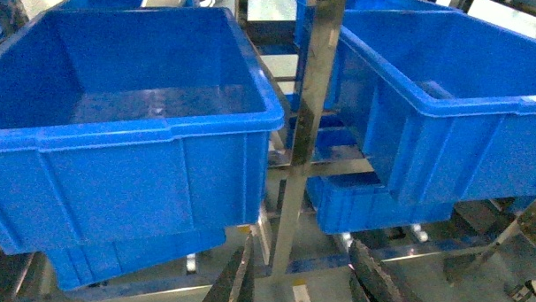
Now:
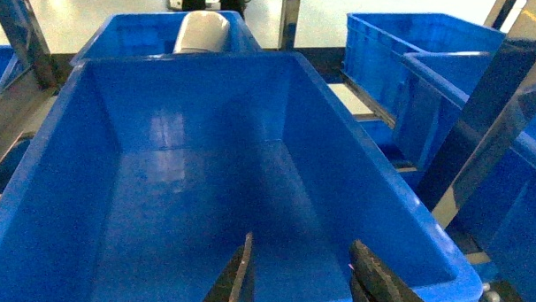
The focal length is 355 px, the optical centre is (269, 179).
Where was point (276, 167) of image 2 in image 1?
[211, 103]
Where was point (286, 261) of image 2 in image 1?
hidden
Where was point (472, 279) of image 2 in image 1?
[276, 110]
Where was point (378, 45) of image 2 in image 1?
hidden
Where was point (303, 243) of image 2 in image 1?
hidden
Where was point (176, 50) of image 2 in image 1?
hidden
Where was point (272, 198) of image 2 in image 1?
hidden
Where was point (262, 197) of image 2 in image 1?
hidden
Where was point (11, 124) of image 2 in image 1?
out of view
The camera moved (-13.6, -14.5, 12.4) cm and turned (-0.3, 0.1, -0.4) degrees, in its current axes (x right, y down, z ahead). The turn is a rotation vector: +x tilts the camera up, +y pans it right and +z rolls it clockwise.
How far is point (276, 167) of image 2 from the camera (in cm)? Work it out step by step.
Same point in image 1: (211, 103)
Lens distortion: small
With the camera's turn undone = (211, 103) rotated by (0.3, -0.1, 0.4) degrees = (211, 101)
Shift in y = 101 - 167 = -66 px
Pixels from centre = 101 - 179 = -78 px
Depth = (focal length * move down - pixels from centre * move ahead) / shift = (355 * (-14.5) - (-78) * 12.4) / (-66) = (-5147.5 - (-967.2)) / (-66) = -4180.3 / (-66) = 63.3 cm
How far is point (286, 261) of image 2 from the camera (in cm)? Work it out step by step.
Same point in image 1: hidden, so can't triangulate
Depth ~ 47.0 cm
